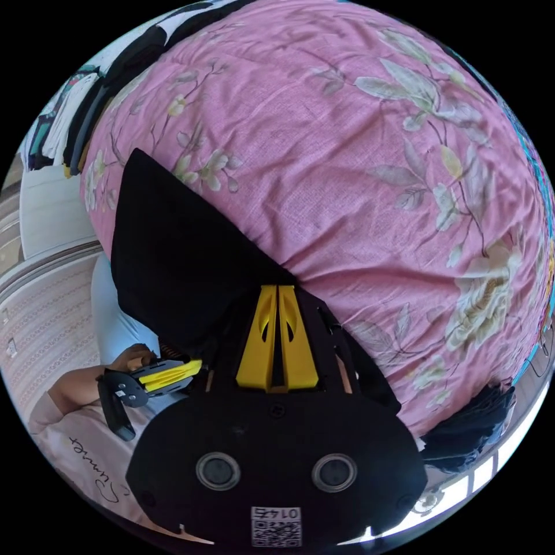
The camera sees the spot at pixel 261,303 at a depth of 9.9 cm.
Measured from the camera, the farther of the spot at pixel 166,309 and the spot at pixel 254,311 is the spot at pixel 166,309.
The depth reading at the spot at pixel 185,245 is 13.3 cm.
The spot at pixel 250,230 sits 12.4 cm from the camera.
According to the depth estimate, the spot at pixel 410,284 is 10.1 cm from the camera.
